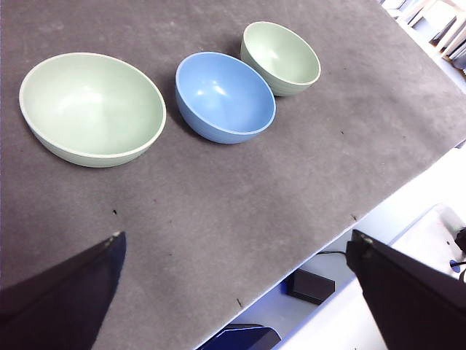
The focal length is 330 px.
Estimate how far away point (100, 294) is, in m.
0.096
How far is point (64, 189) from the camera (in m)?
0.336
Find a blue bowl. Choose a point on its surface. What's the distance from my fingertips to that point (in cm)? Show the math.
Where the fingertips would meet: pixel (238, 242), depth ~ 13.3 cm
Blue bowl: pixel (224, 97), depth ~ 48.0 cm
Ahead = object depth - fingertip depth = 48.0 - 13.3 = 34.7 cm
Right of the fingertips ~ -2.0 cm
Down from the fingertips ~ -14.0 cm
Distance = sqrt(ahead**2 + right**2 + down**2) = sqrt(34.7**2 + (-2.0)**2 + (-14.0)**2) = 37.5 cm
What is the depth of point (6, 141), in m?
0.338
